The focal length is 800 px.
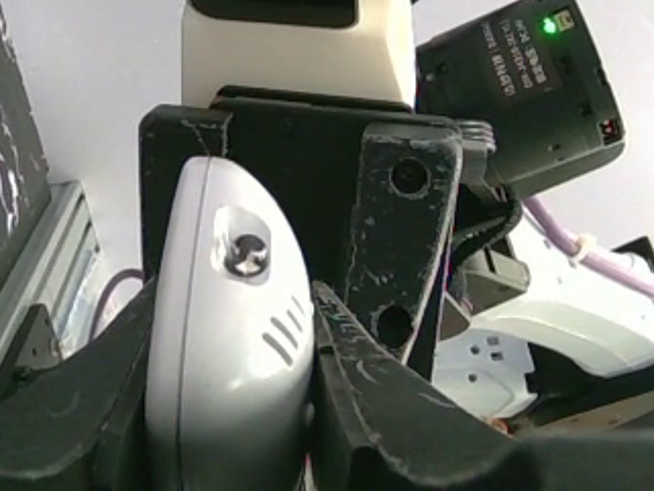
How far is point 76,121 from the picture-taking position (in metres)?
0.725

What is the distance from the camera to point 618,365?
1.560 feet

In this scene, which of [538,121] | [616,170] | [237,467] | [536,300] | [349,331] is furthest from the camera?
[616,170]

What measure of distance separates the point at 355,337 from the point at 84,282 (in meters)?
0.654

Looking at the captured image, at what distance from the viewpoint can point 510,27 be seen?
25.2 centimetres

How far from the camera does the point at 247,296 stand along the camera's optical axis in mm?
94

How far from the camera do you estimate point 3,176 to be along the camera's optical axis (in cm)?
56.6

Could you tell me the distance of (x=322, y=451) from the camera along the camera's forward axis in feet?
0.265

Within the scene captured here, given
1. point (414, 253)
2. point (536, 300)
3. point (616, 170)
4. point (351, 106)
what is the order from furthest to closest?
point (616, 170) > point (536, 300) > point (351, 106) > point (414, 253)

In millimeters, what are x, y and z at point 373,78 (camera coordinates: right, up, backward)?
(11, 41, -195)

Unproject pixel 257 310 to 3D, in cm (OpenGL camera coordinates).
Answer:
(-0.8, -0.8, -9.3)

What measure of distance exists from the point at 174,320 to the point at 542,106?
0.614 ft

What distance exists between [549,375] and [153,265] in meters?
0.378

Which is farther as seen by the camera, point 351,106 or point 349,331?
point 351,106

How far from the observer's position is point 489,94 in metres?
0.251

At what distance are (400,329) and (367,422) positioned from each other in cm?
9.8

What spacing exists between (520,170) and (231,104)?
115 millimetres

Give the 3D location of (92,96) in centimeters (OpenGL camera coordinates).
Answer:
(-21.8, 13.9, -71.7)

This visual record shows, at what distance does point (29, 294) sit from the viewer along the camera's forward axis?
57.3cm

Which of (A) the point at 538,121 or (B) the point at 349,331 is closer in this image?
(B) the point at 349,331

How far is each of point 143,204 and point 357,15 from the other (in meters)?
0.066

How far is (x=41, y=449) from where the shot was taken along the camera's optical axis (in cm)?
7.1
